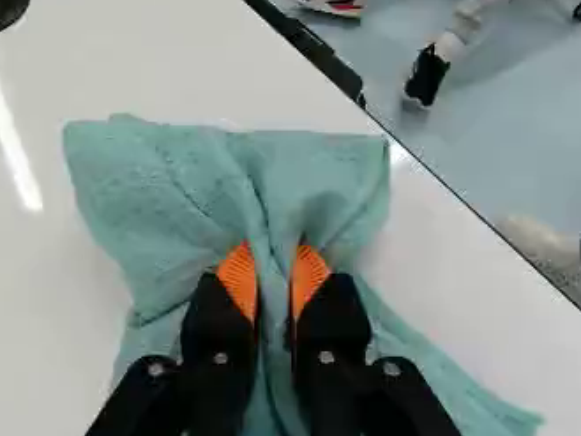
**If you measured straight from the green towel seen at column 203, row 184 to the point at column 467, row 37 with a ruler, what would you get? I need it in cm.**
about 134.0 cm

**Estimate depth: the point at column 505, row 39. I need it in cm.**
about 149.3 cm

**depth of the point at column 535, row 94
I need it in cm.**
about 136.6 cm

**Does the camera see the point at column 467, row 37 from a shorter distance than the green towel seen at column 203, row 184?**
nope

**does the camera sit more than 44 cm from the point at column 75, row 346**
nope

